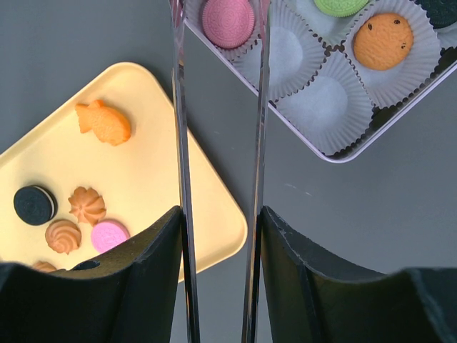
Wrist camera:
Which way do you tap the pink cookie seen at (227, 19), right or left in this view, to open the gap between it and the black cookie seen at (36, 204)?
right

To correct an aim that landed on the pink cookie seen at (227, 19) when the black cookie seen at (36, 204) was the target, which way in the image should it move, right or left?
left

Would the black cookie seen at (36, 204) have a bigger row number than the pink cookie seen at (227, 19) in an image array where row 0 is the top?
yes

